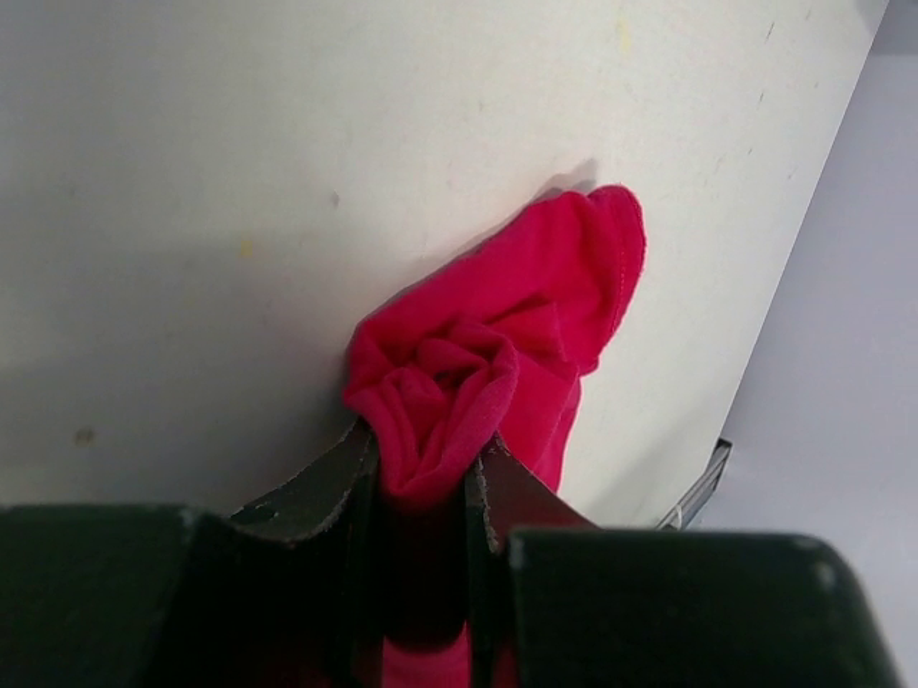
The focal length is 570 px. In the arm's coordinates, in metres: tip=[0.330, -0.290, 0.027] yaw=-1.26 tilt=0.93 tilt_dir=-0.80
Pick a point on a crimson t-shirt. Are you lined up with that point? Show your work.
Crimson t-shirt: at (497, 338)
Going straight down, the gripper lands at: (384, 392)
Gap right in the image: about 0.017 m
Gap up in the image: about 0.019 m
Image right, in the arm's axes = (cos(yaw), sin(yaw)) = (cos(-1.26), sin(-1.26)) = (0.306, -0.952)
Image up, in the arm's axes = (-sin(yaw), cos(yaw)) = (0.952, 0.306)
Move = gap right * image right + gap up * image up = 0.017 * (0.306, -0.952) + 0.019 * (0.952, 0.306) = (0.023, -0.010) m
Goal = tip + move = (0.330, -0.290) + (0.023, -0.010) = (0.353, -0.300) m
Length of the move = sqrt(0.023^2 + (-0.010)^2) = 0.025 m
Lined up (within 0.02 m)? 0.025 >= 0.02, so no
